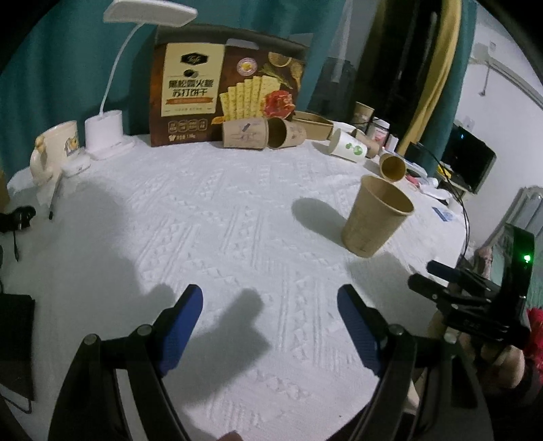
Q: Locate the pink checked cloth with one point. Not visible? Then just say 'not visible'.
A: not visible
